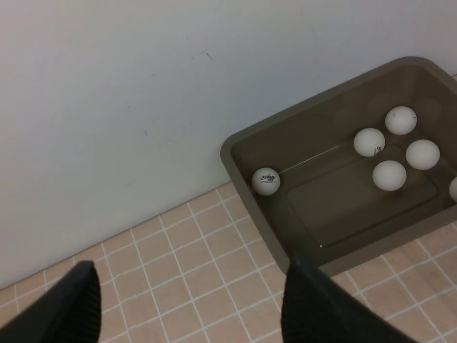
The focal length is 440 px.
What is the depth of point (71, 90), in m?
0.46
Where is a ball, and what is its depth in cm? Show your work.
Position in the image: (388, 174)
Edge pixels: (389, 160), (389, 191)
Span in the image = 191 - 160 = 31 px
Physical span ≈ 4.1 cm
Distance from the camera = focal length × physical span / span in the image = 440 × 4.1 / 31 = 58.2 cm
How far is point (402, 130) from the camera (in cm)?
61.3
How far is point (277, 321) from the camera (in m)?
0.11
